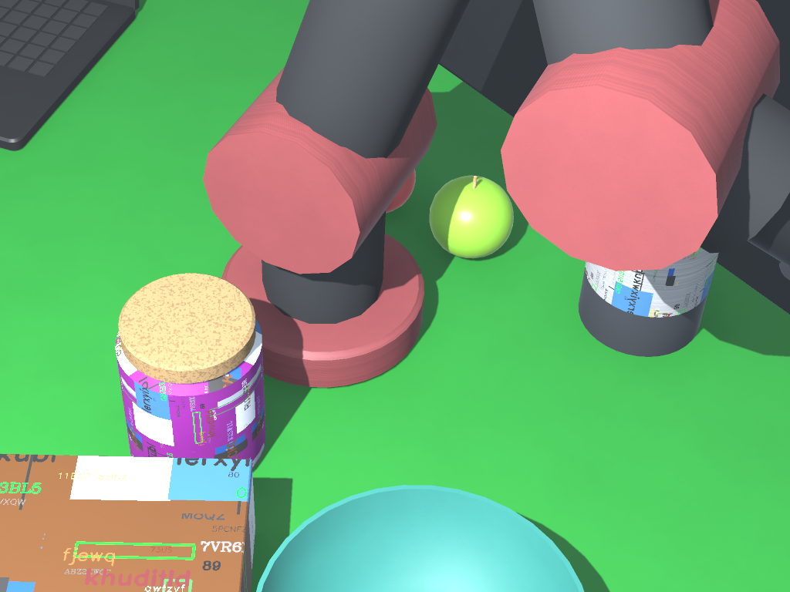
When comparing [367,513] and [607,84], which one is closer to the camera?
[607,84]

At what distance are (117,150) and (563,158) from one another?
561 millimetres

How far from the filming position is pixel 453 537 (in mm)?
880

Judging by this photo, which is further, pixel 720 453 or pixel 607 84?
pixel 720 453

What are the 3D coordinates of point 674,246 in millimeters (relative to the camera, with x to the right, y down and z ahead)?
(135, -24, 708)

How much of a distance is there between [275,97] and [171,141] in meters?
0.299

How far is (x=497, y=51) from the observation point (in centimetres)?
128.0

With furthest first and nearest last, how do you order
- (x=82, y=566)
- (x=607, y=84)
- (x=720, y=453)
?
(x=720, y=453) > (x=82, y=566) > (x=607, y=84)

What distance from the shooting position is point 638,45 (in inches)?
27.04

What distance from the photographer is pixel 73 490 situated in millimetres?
845

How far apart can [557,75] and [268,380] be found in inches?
15.30

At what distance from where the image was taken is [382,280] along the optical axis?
102.5 cm

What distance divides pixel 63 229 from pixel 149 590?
389mm

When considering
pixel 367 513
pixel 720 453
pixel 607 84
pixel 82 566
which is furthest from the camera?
pixel 720 453

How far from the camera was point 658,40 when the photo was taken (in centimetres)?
68.7

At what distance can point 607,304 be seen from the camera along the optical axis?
1.016 meters

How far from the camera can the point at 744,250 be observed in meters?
1.150

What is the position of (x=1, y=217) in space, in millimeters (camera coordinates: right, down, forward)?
(-297, -59, 1112)

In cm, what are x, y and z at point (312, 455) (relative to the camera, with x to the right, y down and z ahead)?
(-5.4, 10.5, 96.1)

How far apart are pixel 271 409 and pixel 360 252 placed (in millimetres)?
124

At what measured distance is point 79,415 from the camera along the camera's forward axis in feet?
3.207

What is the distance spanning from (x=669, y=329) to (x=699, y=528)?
151mm

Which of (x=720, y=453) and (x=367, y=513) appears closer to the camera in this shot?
(x=367, y=513)
